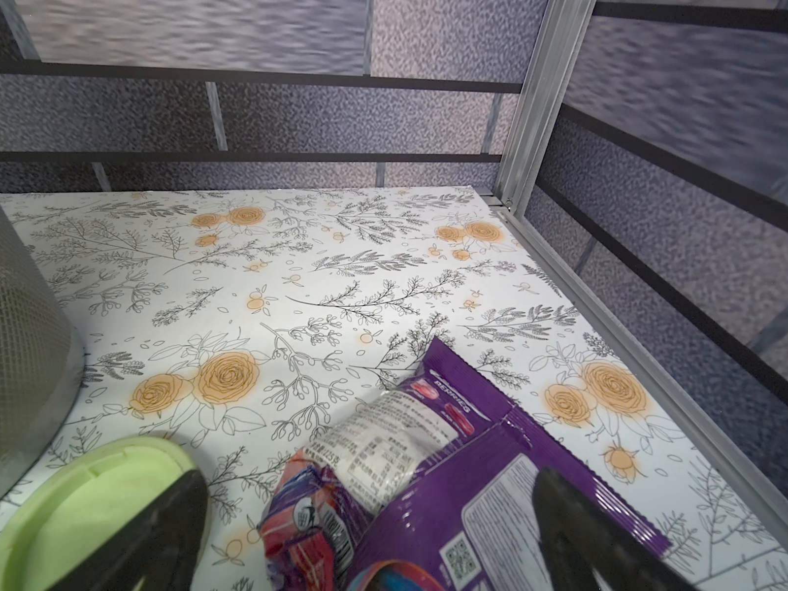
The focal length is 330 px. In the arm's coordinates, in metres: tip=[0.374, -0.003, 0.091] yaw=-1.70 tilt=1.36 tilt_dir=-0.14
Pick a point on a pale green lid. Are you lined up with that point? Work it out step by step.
Pale green lid: pixel (92, 501)
Spot straight below the gripper: (362, 540)
Offset right in the image ≈ -0.125 m
Offset up in the image ≈ 0.020 m
Image right, in the arm's axes = (cos(yaw), sin(yaw)) = (cos(-1.70), sin(-1.70)) = (-0.129, -0.992)
Image up, in the arm's axes = (-sin(yaw), cos(yaw)) = (0.992, -0.129)
Move = offset right × image right + offset up × image up = -0.125 × (-0.129, -0.992) + 0.020 × (0.992, -0.129) = (0.036, 0.121) m
Goal = tip + move = (0.374, -0.003) + (0.036, 0.121) = (0.410, 0.118) m
Length of the move = √(0.036² + 0.121²) = 0.126 m
Lined up (within 0.02 m)? 0.126 ≥ 0.02, so no
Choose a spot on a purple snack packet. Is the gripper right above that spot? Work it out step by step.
Purple snack packet: pixel (502, 485)
Spot straight below the gripper: (362, 540)
Offset right in the image ≈ 0.059 m
Offset up in the image ≈ 0.021 m
Image right, in the arm's axes = (cos(yaw), sin(yaw)) = (cos(-1.70), sin(-1.70)) = (-0.129, -0.992)
Image up, in the arm's axes = (-sin(yaw), cos(yaw)) = (0.992, -0.129)
Move = offset right × image right + offset up × image up = 0.059 × (-0.129, -0.992) + 0.021 × (0.992, -0.129) = (0.013, -0.061) m
Goal = tip + move = (0.374, -0.003) + (0.013, -0.061) = (0.387, -0.064) m
Length of the move = √(0.013² + (-0.061)²) = 0.062 m
Lined up (within 0.02 m)? 0.062 ≥ 0.02, so no
